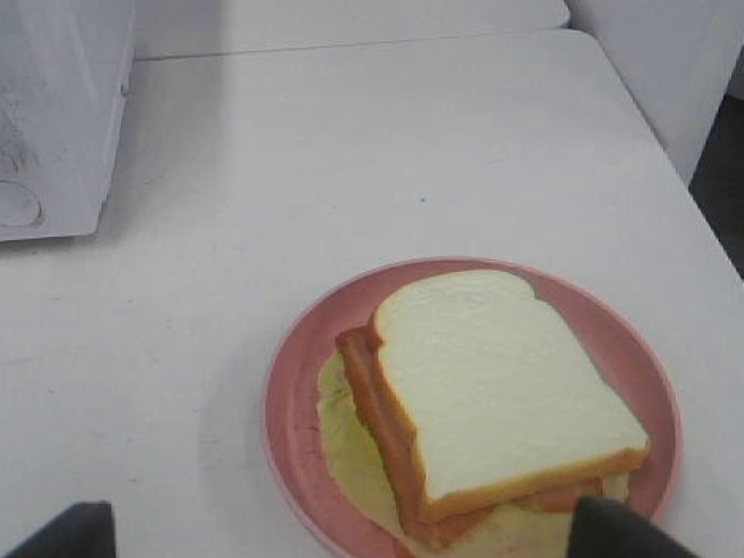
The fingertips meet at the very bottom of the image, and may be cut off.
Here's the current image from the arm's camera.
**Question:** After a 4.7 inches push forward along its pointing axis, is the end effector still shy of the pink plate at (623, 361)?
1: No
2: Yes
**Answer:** 2

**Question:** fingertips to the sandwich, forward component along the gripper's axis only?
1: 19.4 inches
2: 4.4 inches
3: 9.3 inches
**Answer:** 3

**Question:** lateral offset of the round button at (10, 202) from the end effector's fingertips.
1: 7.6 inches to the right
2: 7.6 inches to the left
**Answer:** 2

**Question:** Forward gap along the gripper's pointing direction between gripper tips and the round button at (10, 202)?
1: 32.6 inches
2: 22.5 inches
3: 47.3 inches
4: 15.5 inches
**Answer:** 4

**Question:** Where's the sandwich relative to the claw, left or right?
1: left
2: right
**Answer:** 2

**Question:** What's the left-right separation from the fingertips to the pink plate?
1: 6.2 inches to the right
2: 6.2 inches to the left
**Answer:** 1

